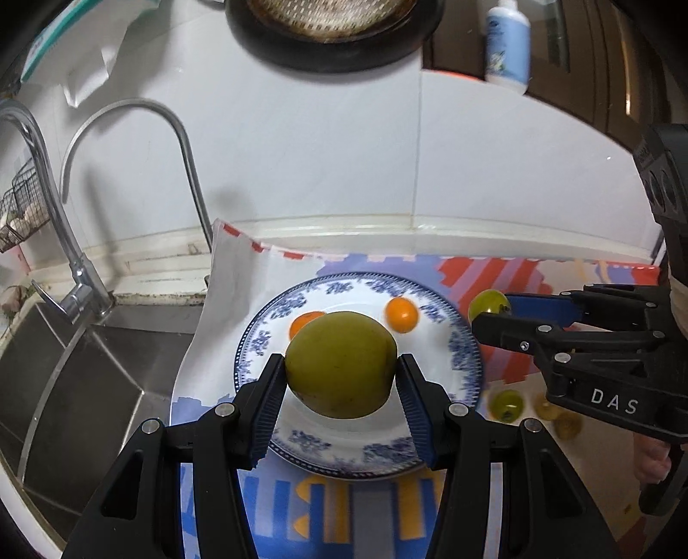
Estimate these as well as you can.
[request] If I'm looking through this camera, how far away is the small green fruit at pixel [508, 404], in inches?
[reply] 6.3 in
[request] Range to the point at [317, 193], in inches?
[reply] 12.0 in
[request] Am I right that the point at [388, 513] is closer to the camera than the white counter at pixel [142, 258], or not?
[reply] yes
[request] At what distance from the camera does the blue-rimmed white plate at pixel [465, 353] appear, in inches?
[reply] 8.5 in
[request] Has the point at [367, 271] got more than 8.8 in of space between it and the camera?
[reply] yes
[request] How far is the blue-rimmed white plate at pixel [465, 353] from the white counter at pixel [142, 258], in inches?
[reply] 18.7 in
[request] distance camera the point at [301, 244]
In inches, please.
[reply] 13.2 in
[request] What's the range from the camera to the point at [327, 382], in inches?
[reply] 3.6 in
